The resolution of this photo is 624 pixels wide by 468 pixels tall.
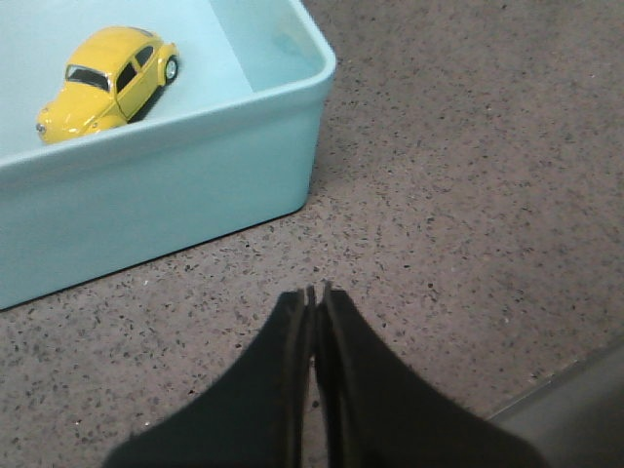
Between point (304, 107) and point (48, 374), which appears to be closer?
point (304, 107)

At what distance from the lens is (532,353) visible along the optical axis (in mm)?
230

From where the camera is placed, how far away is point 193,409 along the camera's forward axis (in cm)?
6.8

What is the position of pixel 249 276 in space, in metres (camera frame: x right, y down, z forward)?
(-0.033, 0.034, 0.251)

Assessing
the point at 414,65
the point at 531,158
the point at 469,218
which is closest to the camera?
the point at 469,218

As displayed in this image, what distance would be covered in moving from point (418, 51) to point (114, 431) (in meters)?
0.30

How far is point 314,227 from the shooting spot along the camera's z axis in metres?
0.27

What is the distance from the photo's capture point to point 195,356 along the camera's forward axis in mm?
228

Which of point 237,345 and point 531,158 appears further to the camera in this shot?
point 531,158

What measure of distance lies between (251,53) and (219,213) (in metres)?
0.12

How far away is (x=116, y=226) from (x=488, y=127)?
0.23 m

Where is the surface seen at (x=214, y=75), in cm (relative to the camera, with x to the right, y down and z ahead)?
(-6.7, -9.3, 32.7)

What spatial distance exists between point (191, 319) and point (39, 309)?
76 mm

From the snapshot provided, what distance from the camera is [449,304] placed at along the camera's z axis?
0.24 metres

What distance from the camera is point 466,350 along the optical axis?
230mm

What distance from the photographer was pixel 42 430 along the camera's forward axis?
210mm

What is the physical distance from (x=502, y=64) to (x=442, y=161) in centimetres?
10.6

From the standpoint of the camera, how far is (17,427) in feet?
0.69

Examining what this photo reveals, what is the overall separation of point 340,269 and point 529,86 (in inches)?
7.71

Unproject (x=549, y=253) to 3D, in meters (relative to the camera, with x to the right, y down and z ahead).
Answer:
(0.127, 0.022, 0.260)

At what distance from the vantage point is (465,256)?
258 mm

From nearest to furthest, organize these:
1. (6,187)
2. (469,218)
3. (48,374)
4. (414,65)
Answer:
(6,187) → (48,374) → (469,218) → (414,65)

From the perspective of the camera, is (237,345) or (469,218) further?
(469,218)
